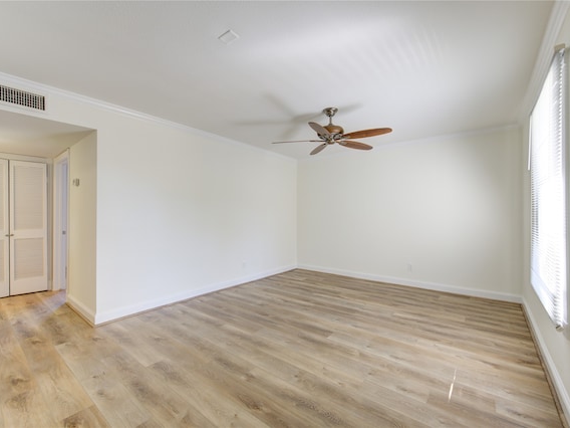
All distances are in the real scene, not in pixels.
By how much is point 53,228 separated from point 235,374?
4.44m

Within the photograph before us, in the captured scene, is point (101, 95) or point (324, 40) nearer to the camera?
point (324, 40)

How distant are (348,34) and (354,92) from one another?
0.96 metres

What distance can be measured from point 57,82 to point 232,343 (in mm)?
3161

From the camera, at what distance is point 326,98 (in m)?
3.00

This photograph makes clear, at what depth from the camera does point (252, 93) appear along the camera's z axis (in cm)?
287

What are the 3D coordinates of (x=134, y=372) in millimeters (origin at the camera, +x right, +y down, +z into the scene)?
(-1233, 1299, 2119)

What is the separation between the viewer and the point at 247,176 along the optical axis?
497 cm

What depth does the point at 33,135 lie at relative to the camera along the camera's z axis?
321cm

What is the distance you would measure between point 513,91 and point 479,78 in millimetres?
637

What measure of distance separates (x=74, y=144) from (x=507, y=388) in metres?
5.34

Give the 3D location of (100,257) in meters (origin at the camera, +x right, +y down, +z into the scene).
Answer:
(-2.19, 0.52, 3.06)

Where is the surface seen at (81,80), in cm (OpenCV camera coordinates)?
(-202, -132, 256)

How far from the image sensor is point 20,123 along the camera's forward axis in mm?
2800

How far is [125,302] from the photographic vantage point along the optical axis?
3.26 m

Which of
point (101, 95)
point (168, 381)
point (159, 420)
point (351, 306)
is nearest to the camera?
point (159, 420)

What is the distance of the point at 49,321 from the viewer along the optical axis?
3122 millimetres

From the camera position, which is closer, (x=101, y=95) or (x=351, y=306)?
(x=101, y=95)

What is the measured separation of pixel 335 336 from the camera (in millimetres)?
2770

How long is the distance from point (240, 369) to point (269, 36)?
2.66 metres

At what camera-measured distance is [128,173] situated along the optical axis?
3.30 m

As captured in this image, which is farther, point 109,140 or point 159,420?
point 109,140

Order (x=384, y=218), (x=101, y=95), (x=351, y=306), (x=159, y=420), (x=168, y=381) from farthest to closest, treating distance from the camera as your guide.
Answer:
(x=384, y=218) → (x=351, y=306) → (x=101, y=95) → (x=168, y=381) → (x=159, y=420)
